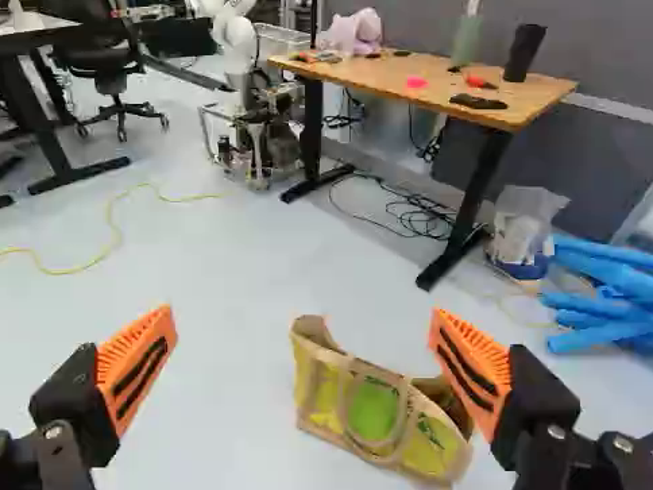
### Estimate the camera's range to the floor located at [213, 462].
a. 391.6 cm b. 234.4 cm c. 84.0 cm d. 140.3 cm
c

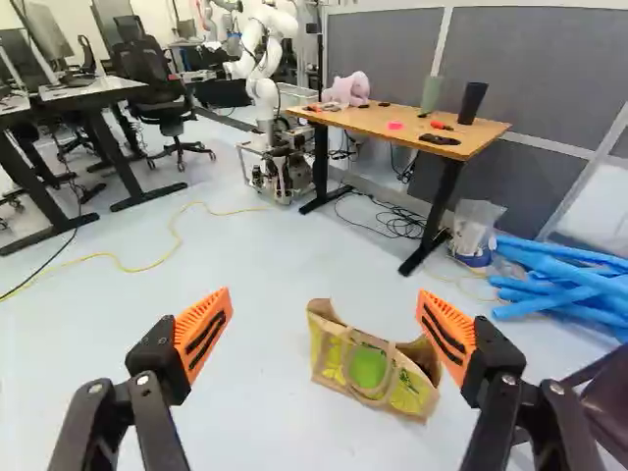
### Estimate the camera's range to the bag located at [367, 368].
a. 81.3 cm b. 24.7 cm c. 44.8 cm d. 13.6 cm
a

